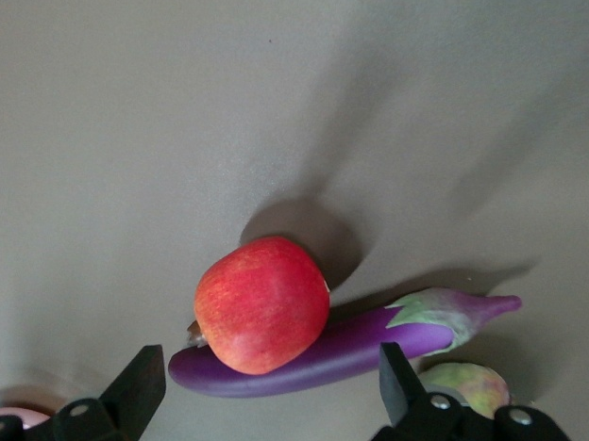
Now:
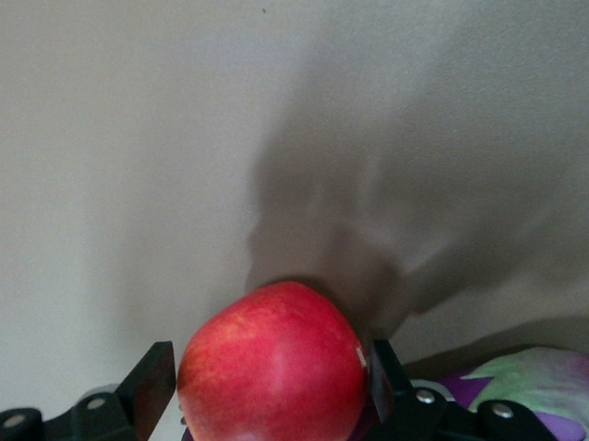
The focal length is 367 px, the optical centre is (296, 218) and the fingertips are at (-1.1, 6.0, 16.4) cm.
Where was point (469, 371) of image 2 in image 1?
[391, 303]
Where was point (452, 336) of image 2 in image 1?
[382, 280]
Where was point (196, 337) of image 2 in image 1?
[211, 271]
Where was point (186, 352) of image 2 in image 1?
[203, 281]
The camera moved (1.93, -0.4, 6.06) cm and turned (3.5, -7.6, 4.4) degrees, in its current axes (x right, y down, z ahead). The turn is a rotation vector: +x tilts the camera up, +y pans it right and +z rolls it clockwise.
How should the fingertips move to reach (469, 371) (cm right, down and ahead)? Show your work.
In image 1: (391, 303)
Lens distortion: small
Corrected for the turn = (391, 303) rotated by (-3.5, 7.6, -4.4) degrees = (455, 322)
Shift in y = 322 − 371 = -49 px
Pixels from centre = 322 − 218 = 104 px
Depth = (focal length × move down − pixels from centre × move ahead) / shift = (367 × (-0.4) − 104 × 6.06) / (-49) = (-146.8 − 630.24) / (-49) = -777.04 / (-49) = 15.9 cm
Right of the camera ≈ 7.6 cm
Down from the camera ≈ 6.8 cm
Offset = (right, down, depth) − fingertips = (7.6, 6.8, 15.9) − (-1.1, 6.0, 16.4) = (8.7, 0.8, -0.5) cm
Between the fingers? no
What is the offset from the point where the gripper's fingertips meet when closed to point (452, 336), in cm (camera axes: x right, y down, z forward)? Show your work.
In image 1: (382, 280)
Lens distortion: small
Corrected for the turn = (382, 280) rotated by (-3.5, 7.6, -4.4) degrees = (442, 297)
Shift in y = 297 − 336 = -39 px
Pixels from centre = 297 − 218 = 79 px
Depth = (focal length × move down − pixels from centre × move ahead) / shift = (367 × (-0.4) − 79 × 6.06) / (-39) = (-146.8 − 478.74) / (-39) = -625.54 / (-39) = 16.0 cm
Right of the camera = (x − centre x) × depth / focal length = (452 − 296) × 16.0 / 367 = 6.8 cm
Down from the camera = (y − centre y) × depth / focal length = (336 − 218) × 16.0 / 367 = 5.1 cm
Offset = (right, down, depth) − fingertips = (6.8, 5.1, 16.0) − (-1.1, 6.0, 16.4) = (7.9, -0.9, -0.4) cm
Between the fingers? no
